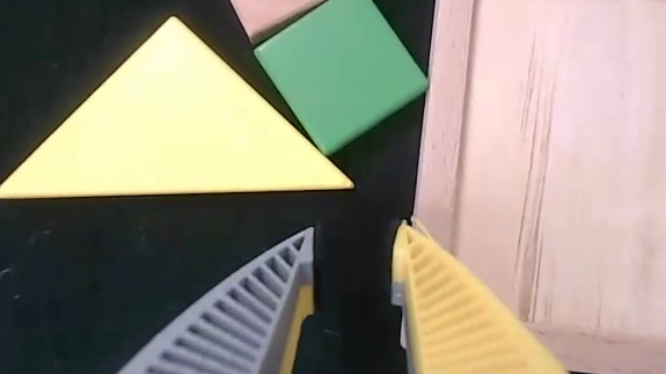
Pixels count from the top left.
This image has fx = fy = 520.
[request] Going by the picture, should the yellow triangle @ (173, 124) be shifted left or right to make it more off-centre?
[reply] Left
[request] Tallying items from right to left across the image, does the green square get tallied before the yellow triangle?
[reply] Yes
[request] Taking x to grow rightward, would the offset dx = x_object - x_centre for the square wooden tray @ (575, 182) be negative or positive?
[reply] Positive
